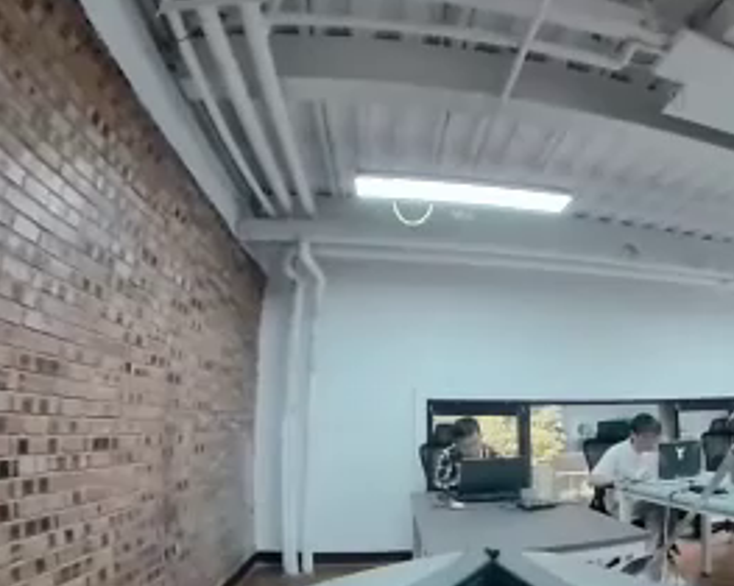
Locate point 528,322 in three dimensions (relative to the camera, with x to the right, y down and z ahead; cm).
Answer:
(134.7, 22.8, 335.9)

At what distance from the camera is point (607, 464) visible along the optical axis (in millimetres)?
2385

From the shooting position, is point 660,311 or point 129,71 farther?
point 660,311

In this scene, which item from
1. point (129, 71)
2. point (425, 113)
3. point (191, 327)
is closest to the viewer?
point (129, 71)

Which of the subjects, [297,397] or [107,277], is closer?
[107,277]

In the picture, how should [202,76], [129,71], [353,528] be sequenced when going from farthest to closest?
1. [353,528]
2. [202,76]
3. [129,71]

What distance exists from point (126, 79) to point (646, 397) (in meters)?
4.096

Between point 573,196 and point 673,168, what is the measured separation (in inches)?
46.19

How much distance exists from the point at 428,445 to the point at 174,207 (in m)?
2.039

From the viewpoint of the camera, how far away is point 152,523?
1703 millimetres

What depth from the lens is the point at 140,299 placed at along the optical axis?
1802 mm

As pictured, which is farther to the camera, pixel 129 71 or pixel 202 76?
pixel 202 76

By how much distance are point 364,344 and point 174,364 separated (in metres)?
1.562

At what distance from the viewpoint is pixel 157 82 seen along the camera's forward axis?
1767 millimetres

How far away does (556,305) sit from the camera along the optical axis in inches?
133.50

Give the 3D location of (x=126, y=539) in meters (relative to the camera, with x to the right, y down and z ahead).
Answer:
(-1.014, 0.934, 1.492)

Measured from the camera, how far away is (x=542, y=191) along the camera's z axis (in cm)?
206.6

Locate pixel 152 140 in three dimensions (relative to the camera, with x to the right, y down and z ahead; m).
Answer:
(-0.943, -0.662, 1.816)

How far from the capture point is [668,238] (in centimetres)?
298.8

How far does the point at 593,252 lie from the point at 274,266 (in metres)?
2.569

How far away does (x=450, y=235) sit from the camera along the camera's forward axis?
2.935m

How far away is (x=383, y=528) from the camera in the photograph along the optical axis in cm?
289.8

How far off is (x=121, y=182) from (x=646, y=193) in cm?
331.5
